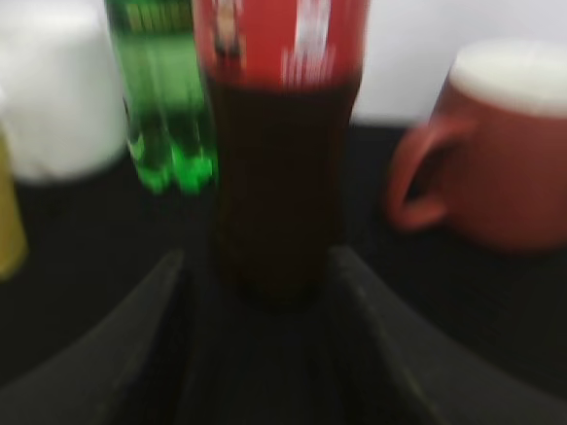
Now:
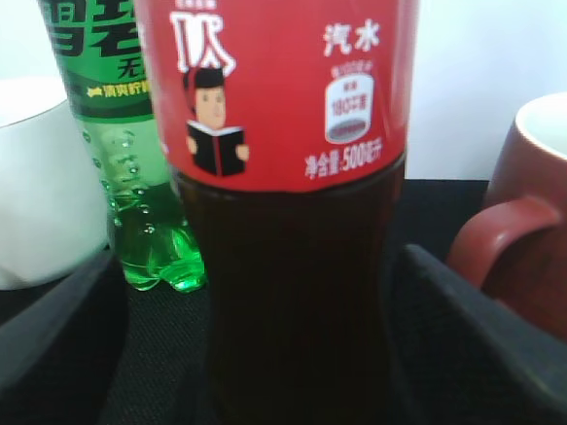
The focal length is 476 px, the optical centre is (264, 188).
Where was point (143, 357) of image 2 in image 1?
[158, 231]
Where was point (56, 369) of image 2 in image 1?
on the gripper
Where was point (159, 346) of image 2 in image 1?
[170, 225]
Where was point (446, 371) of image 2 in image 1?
on the gripper
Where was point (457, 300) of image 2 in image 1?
on the gripper
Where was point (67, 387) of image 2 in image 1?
on the gripper
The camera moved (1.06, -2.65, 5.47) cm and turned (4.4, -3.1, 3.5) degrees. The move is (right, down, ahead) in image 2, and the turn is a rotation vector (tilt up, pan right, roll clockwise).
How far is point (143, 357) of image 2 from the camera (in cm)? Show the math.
Match in image 1: (158, 231)
Lens distortion: small
With the camera's turn undone = (158, 231) rotated by (-4.4, 3.1, -3.5) degrees = (188, 273)
Disparity in y = 273 - 357 = -84 px
Pixels from centre = 273 - 188 = 85 px
Depth = (focal length * move down - pixels from centre * move ahead) / disparity = (476 * (-2.65) - 85 * 5.47) / (-84) = (-1261.4 - 464.95) / (-84) = -1726.35 / (-84) = 20.6 cm
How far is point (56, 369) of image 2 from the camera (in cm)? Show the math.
Match in image 1: it moves with the camera, so can't triangulate
Depth ≈ 8.5 cm
